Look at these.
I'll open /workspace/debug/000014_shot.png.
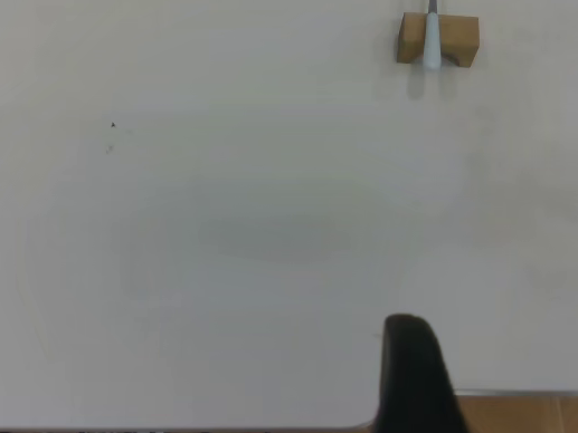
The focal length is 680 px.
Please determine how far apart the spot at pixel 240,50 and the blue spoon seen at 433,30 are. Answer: roughly 0.159 m
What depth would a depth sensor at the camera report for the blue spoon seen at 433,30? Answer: roughly 0.545 m
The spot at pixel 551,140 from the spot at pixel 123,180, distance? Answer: roughly 0.336 m
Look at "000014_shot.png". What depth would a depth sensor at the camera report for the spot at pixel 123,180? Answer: roughly 0.526 m
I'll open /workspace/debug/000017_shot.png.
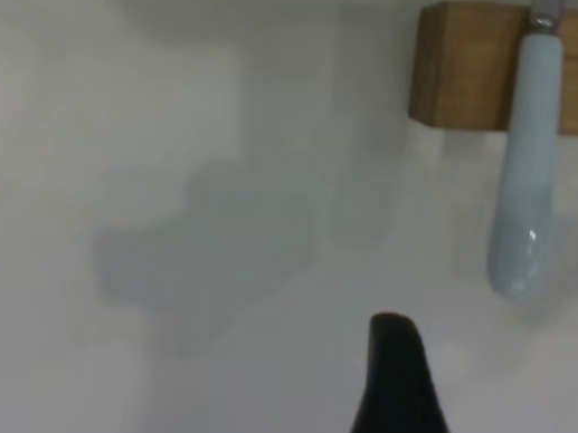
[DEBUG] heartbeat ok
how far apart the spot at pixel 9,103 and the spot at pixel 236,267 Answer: roughly 0.082 m
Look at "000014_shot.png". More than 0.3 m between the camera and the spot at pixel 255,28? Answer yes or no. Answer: yes
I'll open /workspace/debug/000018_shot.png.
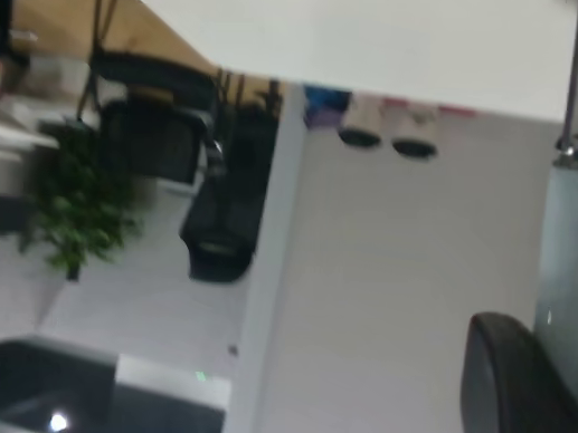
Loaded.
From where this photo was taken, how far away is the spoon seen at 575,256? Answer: roughly 0.106 m
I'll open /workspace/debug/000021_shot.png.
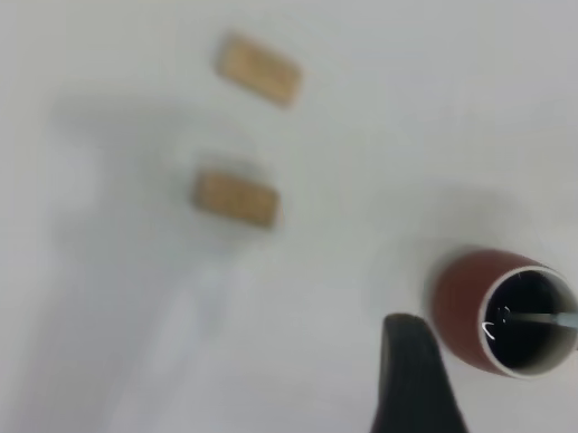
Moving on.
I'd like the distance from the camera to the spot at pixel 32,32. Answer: roughly 0.494 m
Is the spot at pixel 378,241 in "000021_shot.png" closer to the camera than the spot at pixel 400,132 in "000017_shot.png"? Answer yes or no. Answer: no
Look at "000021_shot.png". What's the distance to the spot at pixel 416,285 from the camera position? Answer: roughly 0.560 m
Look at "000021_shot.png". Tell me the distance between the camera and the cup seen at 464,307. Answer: roughly 0.512 m
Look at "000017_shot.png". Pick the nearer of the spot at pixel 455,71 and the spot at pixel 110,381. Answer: the spot at pixel 455,71
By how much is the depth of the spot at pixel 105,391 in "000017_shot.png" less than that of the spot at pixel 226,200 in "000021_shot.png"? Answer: 0.309 m
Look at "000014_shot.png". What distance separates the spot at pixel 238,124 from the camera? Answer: roughly 0.548 m
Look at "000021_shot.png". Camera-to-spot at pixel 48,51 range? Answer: roughly 0.497 m
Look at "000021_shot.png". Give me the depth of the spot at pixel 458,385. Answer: roughly 0.571 m
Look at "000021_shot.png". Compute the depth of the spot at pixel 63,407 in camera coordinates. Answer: roughly 0.517 m
